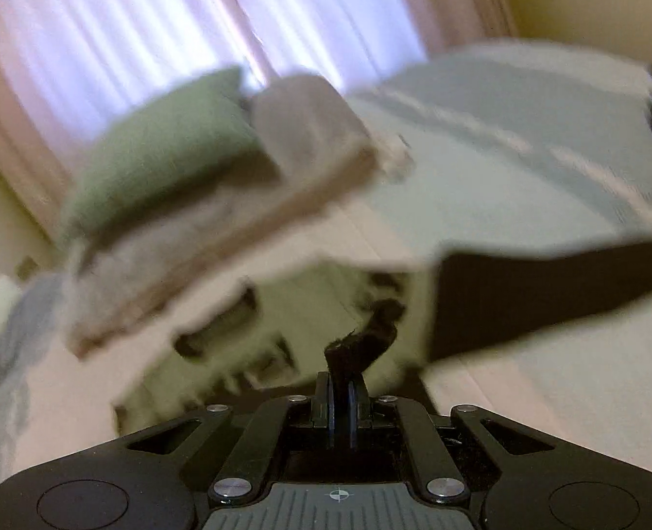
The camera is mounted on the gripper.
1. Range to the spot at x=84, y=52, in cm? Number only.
108.4
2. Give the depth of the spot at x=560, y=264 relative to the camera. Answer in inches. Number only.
12.2
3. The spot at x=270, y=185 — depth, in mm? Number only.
575
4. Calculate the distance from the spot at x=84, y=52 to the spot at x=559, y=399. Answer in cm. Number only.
177.2
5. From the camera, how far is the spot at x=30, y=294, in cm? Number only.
107.7
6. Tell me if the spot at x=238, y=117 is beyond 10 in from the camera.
Yes.
